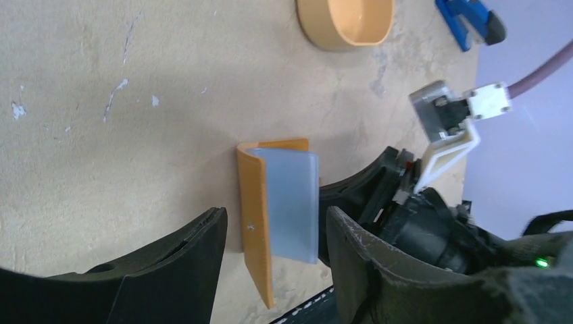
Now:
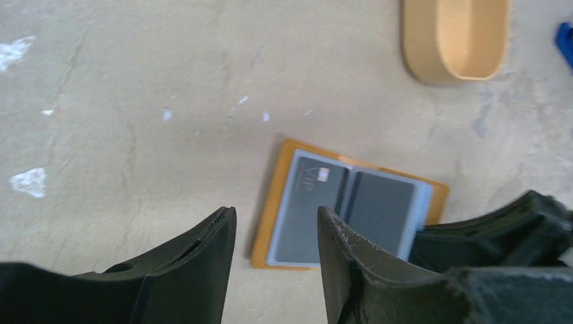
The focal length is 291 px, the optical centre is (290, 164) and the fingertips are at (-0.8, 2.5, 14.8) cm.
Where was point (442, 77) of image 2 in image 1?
[339, 43]
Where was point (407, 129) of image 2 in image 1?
[311, 96]
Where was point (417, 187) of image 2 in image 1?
[310, 159]
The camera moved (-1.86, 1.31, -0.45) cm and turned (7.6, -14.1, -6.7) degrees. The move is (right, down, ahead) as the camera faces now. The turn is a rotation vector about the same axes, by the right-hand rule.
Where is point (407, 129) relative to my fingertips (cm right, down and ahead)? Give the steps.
Match in image 1: (311, 96)
Lens distortion: small
Without the rotation = (311, 96) rotated by (-7.6, 14.1, 6.7) degrees = (390, 141)
Disparity in x = 390 - 407 = -17 px
Pixels from centre = 390 - 290 = 100 px
Depth = (focal length * move right - pixels from centre * move ahead) / disparity = (291 * (-1.86) - 100 * (-0.45)) / (-17) = (-541.26 - (-45)) / (-17) = -496.26 / (-17) = 29.2 cm
Right of the camera = (x - centre x) * depth / focal length = (407 - 290) * 29.2 / 291 = 11.7 cm
Down from the camera = (y - centre y) * depth / focal length = (129 - 164) * 29.2 / 291 = -3.5 cm
Offset = (right, down, depth) - fingertips = (11.7, -3.5, 29.2) - (-0.8, 2.5, 14.8) = (12.5, -6.0, 14.4) cm
Between the fingers? no
